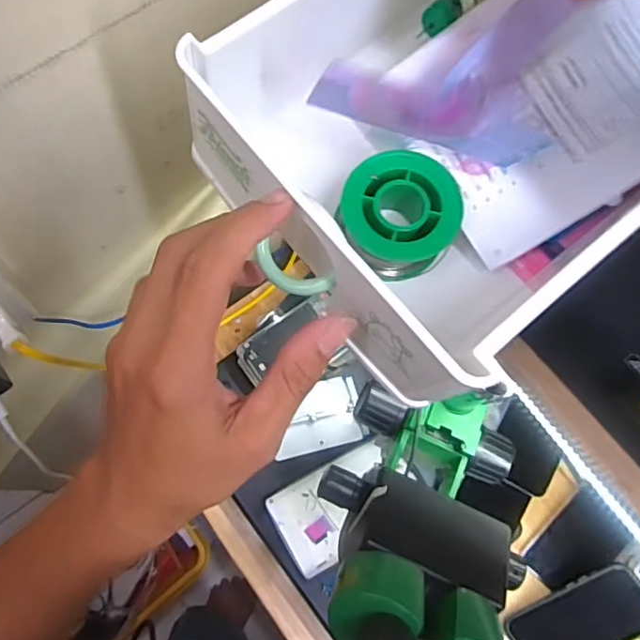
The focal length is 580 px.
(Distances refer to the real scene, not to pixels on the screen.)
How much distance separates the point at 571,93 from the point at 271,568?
1.852ft

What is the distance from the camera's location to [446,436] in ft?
1.850

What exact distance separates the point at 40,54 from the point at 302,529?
55.1 centimetres

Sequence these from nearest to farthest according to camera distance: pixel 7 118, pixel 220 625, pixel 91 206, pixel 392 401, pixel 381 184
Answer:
pixel 381 184 < pixel 7 118 < pixel 91 206 < pixel 392 401 < pixel 220 625

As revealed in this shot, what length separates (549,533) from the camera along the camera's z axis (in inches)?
29.09

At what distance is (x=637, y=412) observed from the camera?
47.2cm

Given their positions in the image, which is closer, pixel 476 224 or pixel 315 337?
pixel 315 337

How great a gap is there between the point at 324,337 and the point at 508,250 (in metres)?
0.108

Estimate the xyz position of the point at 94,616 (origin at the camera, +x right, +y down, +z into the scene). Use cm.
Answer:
(-46.4, 60.9, 111.5)

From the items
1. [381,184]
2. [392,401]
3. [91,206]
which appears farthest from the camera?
[392,401]

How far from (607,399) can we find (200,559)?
0.855 m

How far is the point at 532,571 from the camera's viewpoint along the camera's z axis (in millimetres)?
730

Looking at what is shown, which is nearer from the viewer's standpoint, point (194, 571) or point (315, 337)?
point (315, 337)

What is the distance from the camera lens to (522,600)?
0.704 meters

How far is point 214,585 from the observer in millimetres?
1251

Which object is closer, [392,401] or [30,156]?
[30,156]

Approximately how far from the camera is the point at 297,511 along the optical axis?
0.674 meters

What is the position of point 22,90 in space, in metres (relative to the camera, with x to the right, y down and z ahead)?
(-0.164, -0.126, 0.299)

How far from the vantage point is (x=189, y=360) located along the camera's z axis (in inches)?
8.40

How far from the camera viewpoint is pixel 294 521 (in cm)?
66.9

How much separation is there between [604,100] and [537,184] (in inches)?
1.89

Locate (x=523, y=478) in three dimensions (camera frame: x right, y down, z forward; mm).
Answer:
(224, 182, 709)

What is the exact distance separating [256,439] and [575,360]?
0.334m
